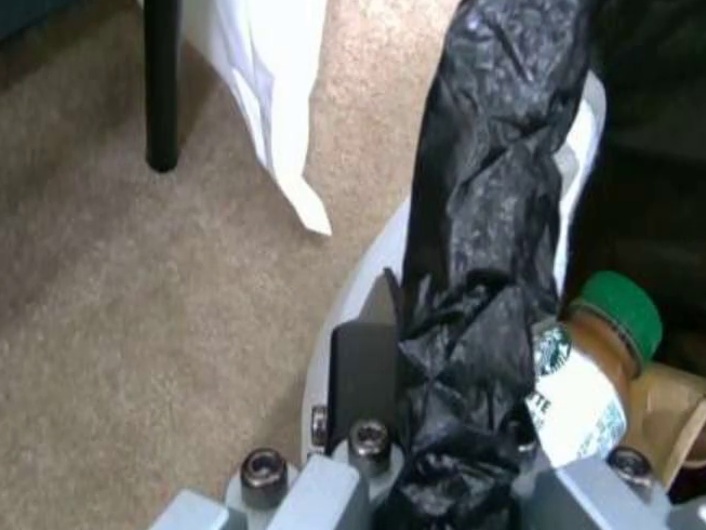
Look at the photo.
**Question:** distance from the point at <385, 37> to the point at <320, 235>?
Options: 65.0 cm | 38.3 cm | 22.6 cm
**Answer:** 22.6 cm

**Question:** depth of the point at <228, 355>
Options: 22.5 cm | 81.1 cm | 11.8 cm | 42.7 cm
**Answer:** 42.7 cm

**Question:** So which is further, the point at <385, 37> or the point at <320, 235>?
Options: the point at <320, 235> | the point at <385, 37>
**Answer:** the point at <385, 37>

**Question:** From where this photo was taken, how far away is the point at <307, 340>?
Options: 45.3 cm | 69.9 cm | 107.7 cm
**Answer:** 45.3 cm

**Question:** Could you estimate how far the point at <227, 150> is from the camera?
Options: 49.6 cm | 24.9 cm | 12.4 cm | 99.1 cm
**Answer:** 49.6 cm

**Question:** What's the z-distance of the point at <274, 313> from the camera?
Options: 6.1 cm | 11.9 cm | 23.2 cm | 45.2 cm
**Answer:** 45.2 cm

